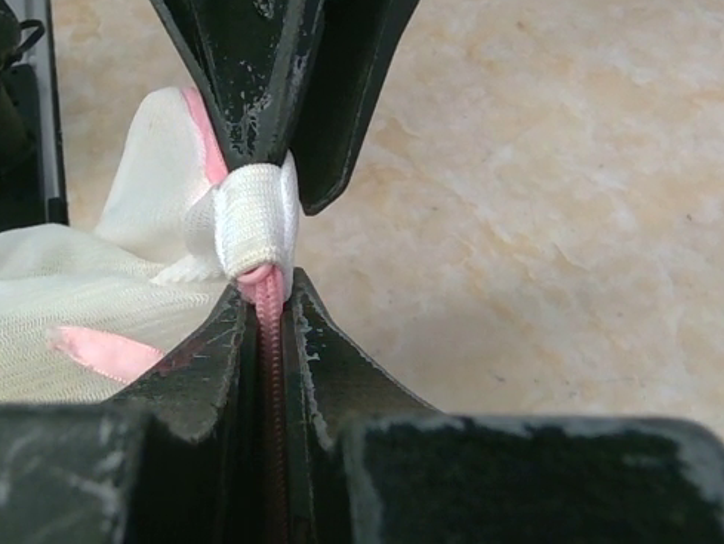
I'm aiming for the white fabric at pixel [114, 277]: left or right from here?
left

